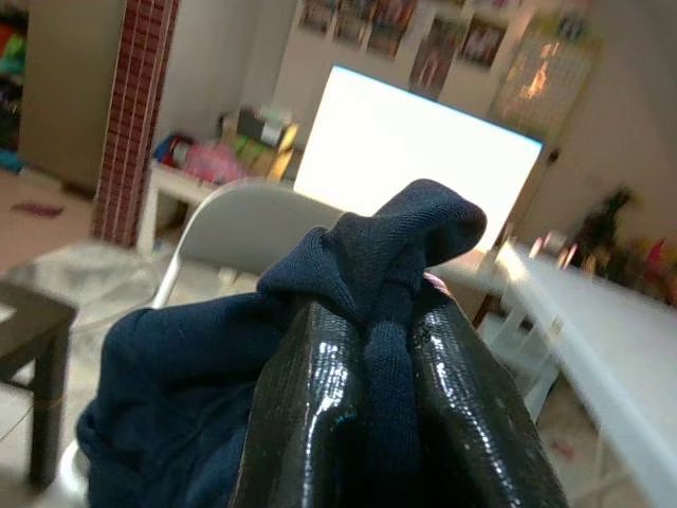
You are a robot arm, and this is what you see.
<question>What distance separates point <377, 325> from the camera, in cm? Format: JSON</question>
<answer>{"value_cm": 7.1}</answer>
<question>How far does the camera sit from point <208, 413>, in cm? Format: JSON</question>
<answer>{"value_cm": 11.9}</answer>
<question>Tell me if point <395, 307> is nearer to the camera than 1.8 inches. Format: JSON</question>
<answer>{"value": false}</answer>
